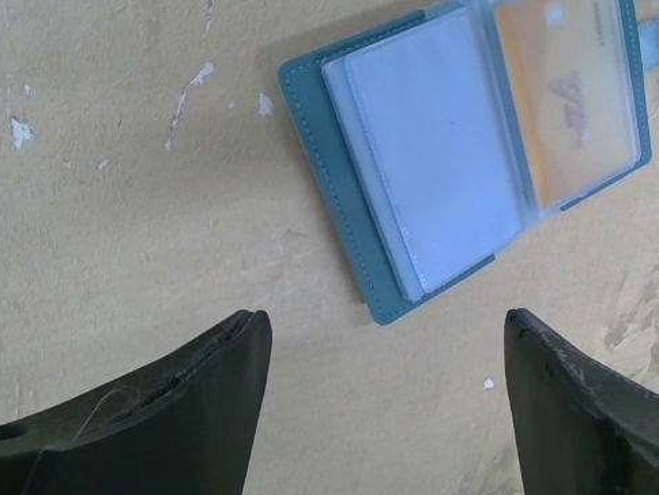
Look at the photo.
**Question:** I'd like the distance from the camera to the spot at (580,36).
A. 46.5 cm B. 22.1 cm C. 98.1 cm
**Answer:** B

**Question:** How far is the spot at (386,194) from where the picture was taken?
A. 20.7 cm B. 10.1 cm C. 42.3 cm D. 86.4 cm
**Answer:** A

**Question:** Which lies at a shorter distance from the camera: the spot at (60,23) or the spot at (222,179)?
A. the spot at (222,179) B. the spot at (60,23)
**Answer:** B

